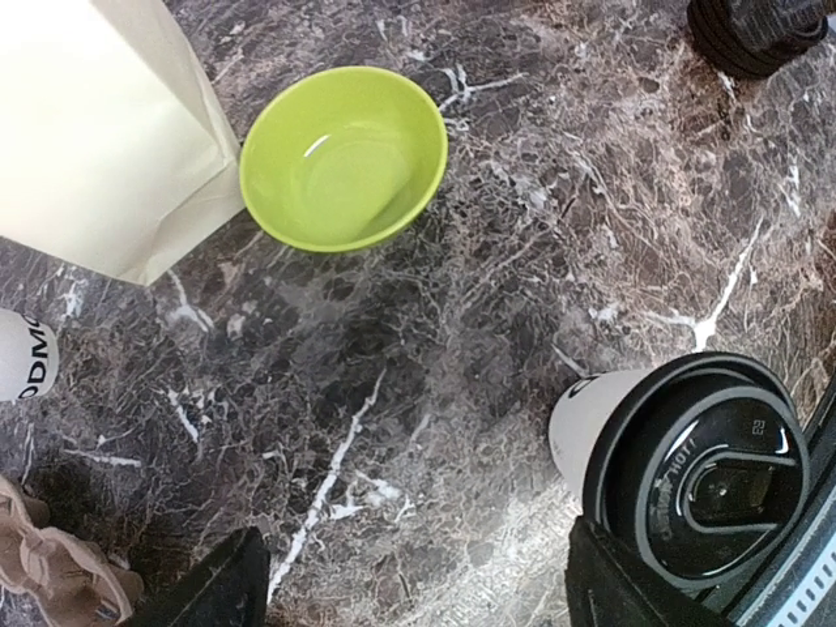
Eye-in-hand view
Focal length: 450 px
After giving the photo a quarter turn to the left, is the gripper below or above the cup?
Above.
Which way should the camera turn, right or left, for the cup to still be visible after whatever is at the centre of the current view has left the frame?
Left.
